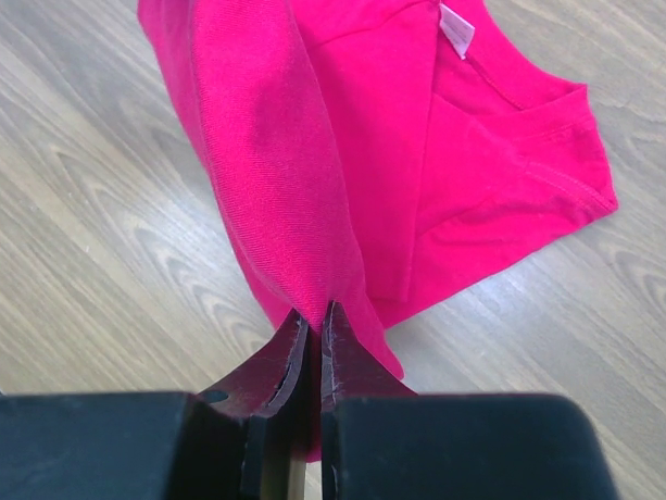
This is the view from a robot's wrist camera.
Checking the spot at [135, 314] against the spot at [628, 157], the one with less depth is the spot at [628, 157].
The segment joining the spot at [135, 314] and the spot at [118, 27] has a length of 22.1cm.
Between the spot at [351, 67] and the spot at [25, 50], the more distant from the lens is the spot at [25, 50].
The spot at [406, 121] is at a depth of 28.6cm.
